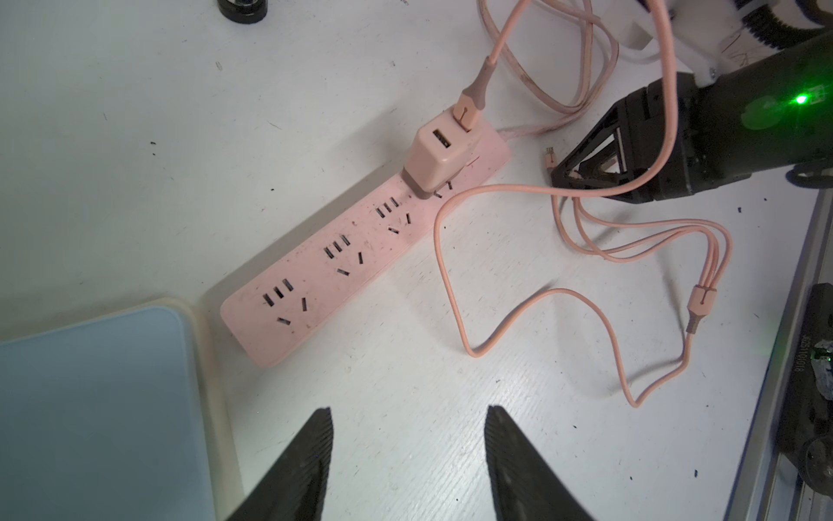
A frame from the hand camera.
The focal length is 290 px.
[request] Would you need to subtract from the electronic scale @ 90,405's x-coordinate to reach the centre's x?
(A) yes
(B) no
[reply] (B)
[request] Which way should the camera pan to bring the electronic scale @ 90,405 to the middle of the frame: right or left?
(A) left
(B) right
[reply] (A)
